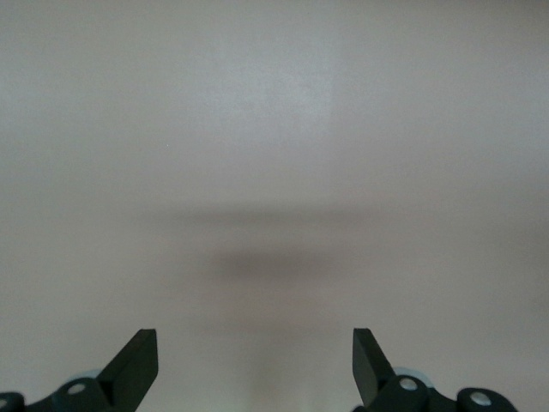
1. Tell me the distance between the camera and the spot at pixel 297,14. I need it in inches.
20.0
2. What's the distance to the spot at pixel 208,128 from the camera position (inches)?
21.4
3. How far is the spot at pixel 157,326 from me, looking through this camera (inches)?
24.3
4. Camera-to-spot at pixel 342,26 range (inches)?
20.1
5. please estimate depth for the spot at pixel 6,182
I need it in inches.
22.1
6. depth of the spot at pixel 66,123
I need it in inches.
21.3
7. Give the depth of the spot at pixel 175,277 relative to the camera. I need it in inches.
23.5
